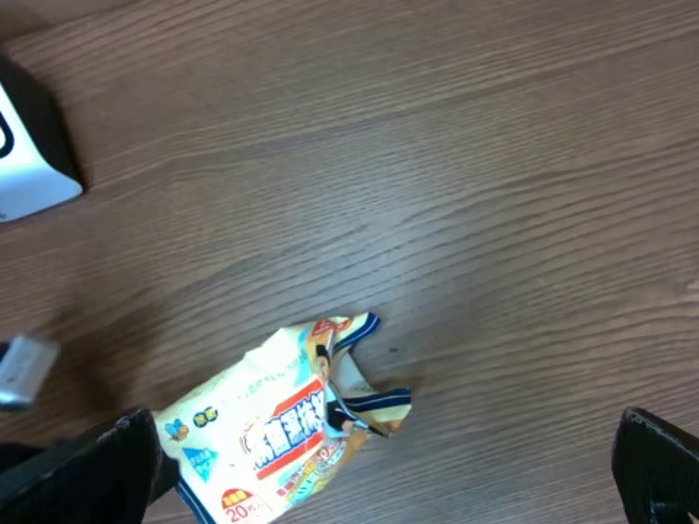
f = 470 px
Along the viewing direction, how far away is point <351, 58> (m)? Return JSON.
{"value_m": 0.414}
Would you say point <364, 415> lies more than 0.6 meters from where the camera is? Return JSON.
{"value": false}
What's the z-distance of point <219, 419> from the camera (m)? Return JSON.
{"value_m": 0.368}
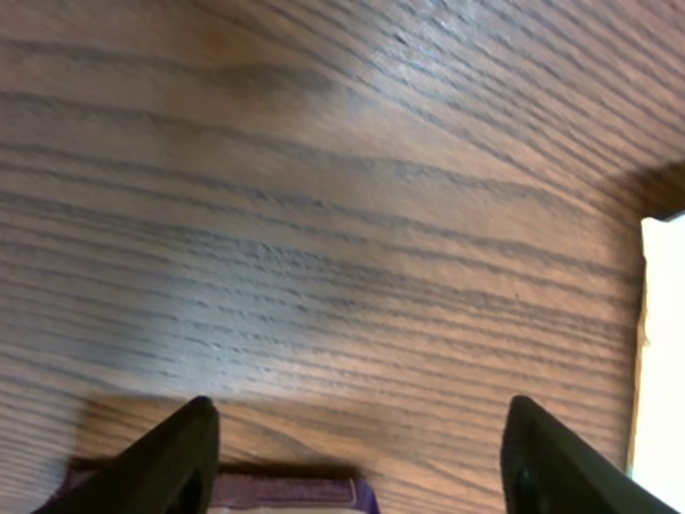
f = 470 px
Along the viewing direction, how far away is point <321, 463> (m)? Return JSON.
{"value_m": 0.190}
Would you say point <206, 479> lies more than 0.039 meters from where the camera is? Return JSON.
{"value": true}
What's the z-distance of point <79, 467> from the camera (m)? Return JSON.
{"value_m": 0.178}
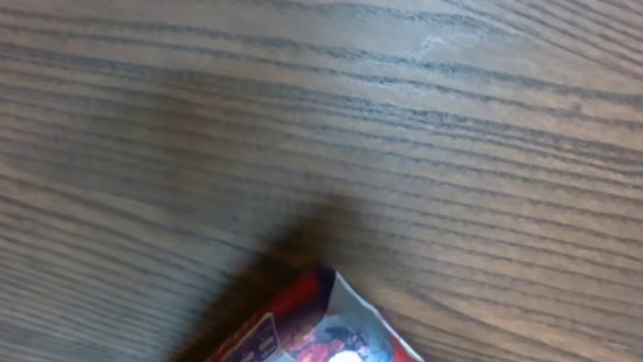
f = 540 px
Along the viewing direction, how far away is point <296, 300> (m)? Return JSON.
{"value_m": 0.211}
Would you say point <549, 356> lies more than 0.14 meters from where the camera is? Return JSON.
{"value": true}
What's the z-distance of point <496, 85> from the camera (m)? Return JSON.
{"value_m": 0.231}
